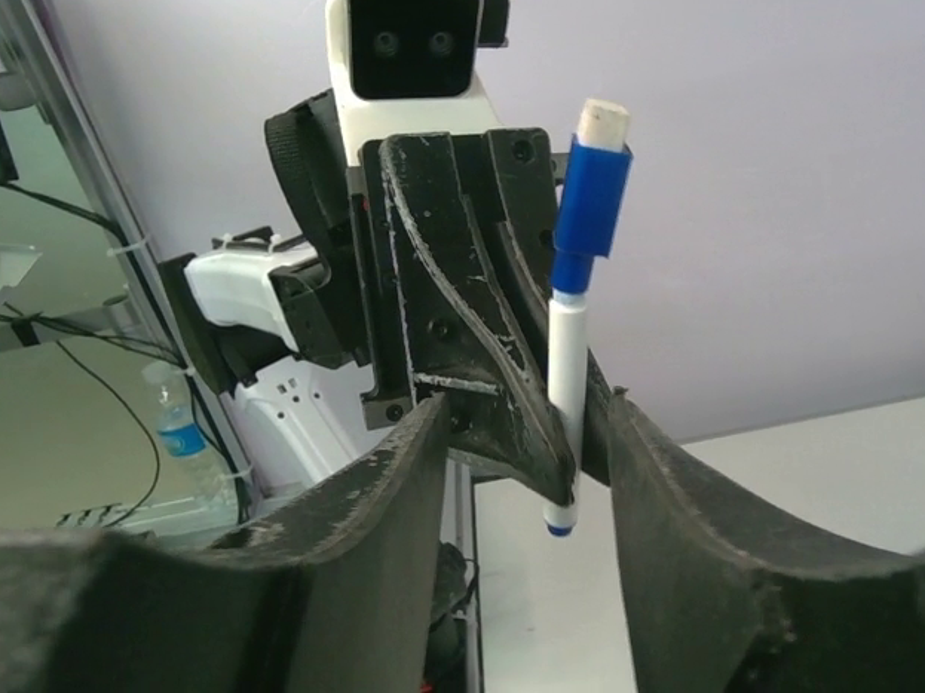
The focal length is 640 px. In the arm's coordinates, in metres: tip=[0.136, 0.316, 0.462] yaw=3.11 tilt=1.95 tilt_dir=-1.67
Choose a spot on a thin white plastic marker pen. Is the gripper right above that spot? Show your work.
Thin white plastic marker pen: at (597, 169)
Going straight down, the gripper lands at: (534, 440)
Error right in the image ≈ 0.022 m
Error up in the image ≈ 0.002 m
Image right, in the arm's axes = (cos(yaw), sin(yaw)) = (cos(3.11), sin(3.11)) = (-1.000, 0.032)
Image up, in the arm's axes = (-sin(yaw), cos(yaw)) = (-0.032, -1.000)
Move = error right * image right + error up * image up = 0.022 * (-1.000, 0.032) + 0.002 * (-0.032, -1.000) = (-0.022, -0.001) m
Target = tip + move = (0.136, 0.316) + (-0.022, -0.001) = (0.114, 0.315) m
Length of the move = sqrt((-0.022)^2 + (-0.001)^2) = 0.022 m
Lined up (within 0.02 m)? 0.022 >= 0.02, so no
